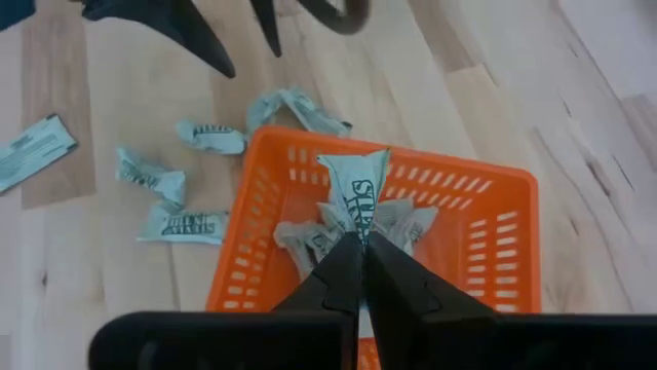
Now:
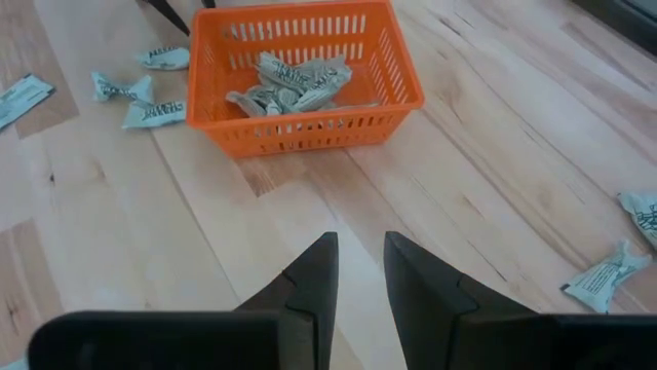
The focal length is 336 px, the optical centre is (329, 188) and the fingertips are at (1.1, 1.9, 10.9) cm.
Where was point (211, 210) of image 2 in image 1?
out of view
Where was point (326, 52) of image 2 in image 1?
[419, 196]
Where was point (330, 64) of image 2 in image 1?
[418, 214]
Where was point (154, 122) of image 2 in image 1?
[176, 239]
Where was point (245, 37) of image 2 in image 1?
[316, 161]
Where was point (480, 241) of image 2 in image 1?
out of view
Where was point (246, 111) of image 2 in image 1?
[295, 261]
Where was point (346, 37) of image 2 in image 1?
[453, 191]
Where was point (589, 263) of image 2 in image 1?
out of view
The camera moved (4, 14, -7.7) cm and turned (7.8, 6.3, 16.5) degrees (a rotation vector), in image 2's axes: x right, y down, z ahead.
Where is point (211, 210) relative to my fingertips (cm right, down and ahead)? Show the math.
Same point in image 1: out of view, so can't triangulate
Estimated depth ≈ 24.1 cm
Right of the camera = (x - centre x) · depth / focal length = (211 - 329) · 24.1 / 336 = -8.5 cm
Down from the camera = (y - centre y) · depth / focal length = (210 - 188) · 24.1 / 336 = 1.6 cm
Offset = (right, down, depth) - fingertips = (-8.5, 1.6, 24.1) - (1.1, 1.9, 10.9) = (-9.6, -0.3, 13.2) cm
Between the fingers? no
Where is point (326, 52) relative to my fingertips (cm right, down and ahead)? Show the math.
Same point in image 1: (419, 196)
Lens distortion: small
With the camera's turn undone = (419, 196) rotated by (-7.8, -6.3, -16.5) degrees = (386, 220)
Disparity in y = 220 - 52 = 168 px
Pixels from centre = 220 - 188 = 32 px
Depth = (focal length · move down - pixels from centre · move ahead) / disparity = (336 · 14 - 32 · (-7.7)) / 168 = (4704 - (-246.4)) / 168 = 4950.4 / 168 = 29.5 cm
Right of the camera = (x - centre x) · depth / focal length = (326 - 329) · 29.5 / 336 = -0.3 cm
Down from the camera = (y - centre y) · depth / focal length = (52 - 188) · 29.5 / 336 = -11.9 cm
Offset = (right, down, depth) - fingertips = (-0.3, -11.9, 29.5) - (1.1, 1.9, 10.9) = (-1.4, -13.8, 18.6) cm
Between the fingers? no
